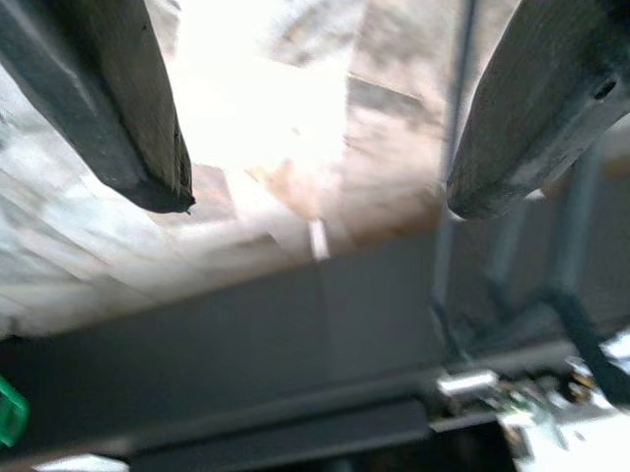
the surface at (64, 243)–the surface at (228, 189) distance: 54.1 cm.
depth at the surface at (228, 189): 109.9 cm.
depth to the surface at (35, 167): 95.3 cm.
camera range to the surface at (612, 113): 7.8 cm.
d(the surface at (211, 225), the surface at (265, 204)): 18.4 cm.
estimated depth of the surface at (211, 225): 120.6 cm.
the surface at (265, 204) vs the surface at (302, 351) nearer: The surface at (302, 351).
